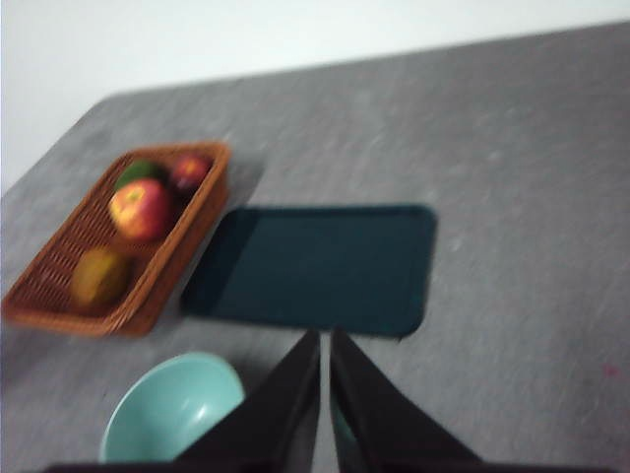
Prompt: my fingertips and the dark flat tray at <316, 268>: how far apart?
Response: about 0.348 m

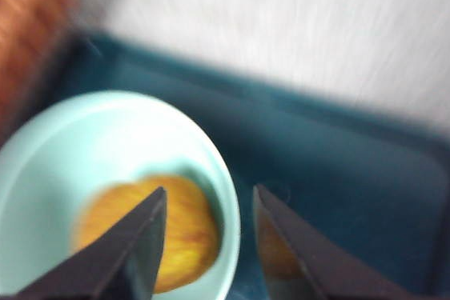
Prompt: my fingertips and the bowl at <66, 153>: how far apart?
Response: about 0.100 m

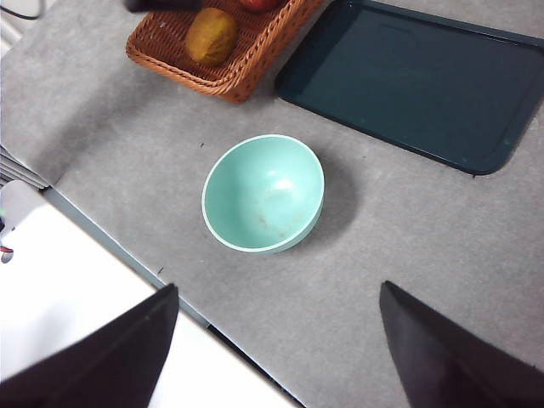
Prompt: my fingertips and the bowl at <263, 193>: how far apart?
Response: about 0.297 m

